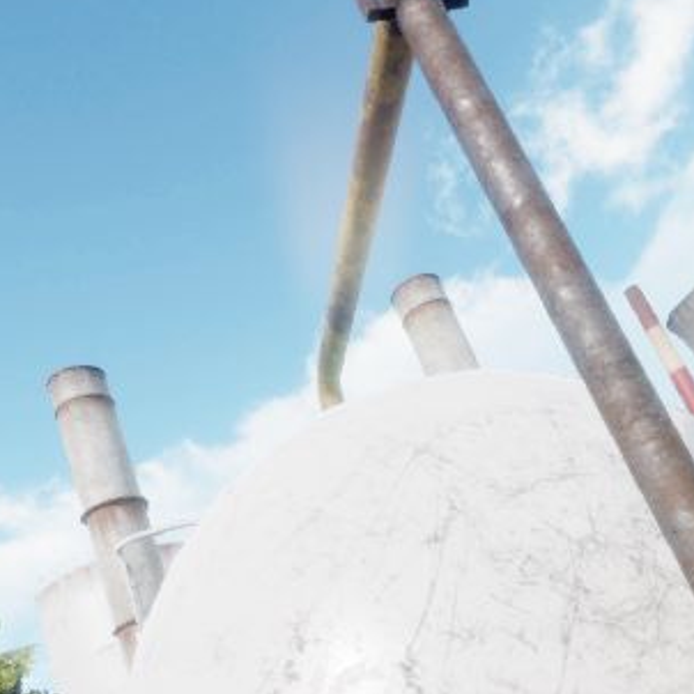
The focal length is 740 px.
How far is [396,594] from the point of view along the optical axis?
2007mm

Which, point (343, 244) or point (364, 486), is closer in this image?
point (364, 486)

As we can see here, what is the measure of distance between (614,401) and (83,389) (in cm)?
7213

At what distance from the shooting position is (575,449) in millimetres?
2360

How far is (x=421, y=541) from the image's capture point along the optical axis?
2113 mm

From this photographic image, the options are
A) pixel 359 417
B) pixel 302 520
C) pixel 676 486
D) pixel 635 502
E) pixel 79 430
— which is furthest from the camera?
pixel 79 430

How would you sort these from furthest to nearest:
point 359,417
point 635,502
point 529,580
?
point 359,417
point 635,502
point 529,580

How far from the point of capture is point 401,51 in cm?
227

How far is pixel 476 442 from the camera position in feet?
7.95

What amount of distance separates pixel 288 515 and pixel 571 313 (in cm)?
120

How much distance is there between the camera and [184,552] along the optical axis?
2.71 m

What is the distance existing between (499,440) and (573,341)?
833mm

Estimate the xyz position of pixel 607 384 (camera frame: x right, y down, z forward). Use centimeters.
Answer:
(55, 9, 157)

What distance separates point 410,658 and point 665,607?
712 mm

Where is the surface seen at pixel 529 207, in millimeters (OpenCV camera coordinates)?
(416, -297, 1772)

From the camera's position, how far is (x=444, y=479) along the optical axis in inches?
90.0

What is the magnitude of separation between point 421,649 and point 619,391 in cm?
87

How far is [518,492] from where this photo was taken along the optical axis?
2.19m

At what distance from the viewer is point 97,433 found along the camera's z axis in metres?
66.9

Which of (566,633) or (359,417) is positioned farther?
(359,417)

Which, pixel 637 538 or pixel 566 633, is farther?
pixel 637 538

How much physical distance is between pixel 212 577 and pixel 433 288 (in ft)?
254

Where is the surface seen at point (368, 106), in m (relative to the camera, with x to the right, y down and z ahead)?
(0.07, -0.70, 2.45)
